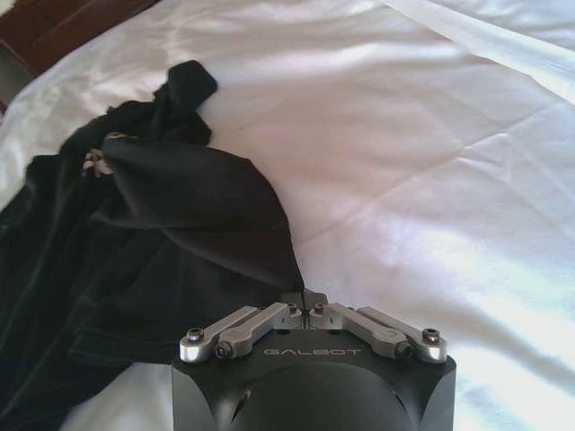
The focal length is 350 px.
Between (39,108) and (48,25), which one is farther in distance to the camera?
(48,25)

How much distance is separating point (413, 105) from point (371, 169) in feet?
0.26

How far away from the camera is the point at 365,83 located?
37.2 centimetres

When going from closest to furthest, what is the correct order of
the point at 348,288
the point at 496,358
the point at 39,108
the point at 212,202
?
the point at 496,358 < the point at 348,288 < the point at 212,202 < the point at 39,108

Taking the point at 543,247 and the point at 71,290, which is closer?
the point at 543,247

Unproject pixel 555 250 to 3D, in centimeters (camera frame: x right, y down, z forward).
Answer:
(16.8, 2.1, 21.5)

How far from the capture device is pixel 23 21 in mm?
2467

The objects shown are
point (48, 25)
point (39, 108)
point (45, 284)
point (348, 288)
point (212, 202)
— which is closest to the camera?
point (348, 288)

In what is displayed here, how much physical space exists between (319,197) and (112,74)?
0.78 m

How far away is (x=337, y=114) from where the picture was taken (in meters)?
0.36

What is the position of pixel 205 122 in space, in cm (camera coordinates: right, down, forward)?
(-11.2, -13.7, 50.6)

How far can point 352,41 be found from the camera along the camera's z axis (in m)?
0.43

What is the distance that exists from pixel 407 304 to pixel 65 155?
0.62m

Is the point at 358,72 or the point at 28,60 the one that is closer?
the point at 358,72

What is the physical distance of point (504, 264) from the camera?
8.72 inches

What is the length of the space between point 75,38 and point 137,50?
2225 millimetres

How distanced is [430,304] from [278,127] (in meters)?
0.26

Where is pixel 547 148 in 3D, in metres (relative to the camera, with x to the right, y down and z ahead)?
(0.190, -0.050, 0.250)

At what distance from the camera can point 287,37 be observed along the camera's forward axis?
53.6cm

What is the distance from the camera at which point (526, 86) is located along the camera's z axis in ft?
0.93

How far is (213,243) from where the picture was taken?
287mm

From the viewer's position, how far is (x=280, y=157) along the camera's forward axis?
0.36 m

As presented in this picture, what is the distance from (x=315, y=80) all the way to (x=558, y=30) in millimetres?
230
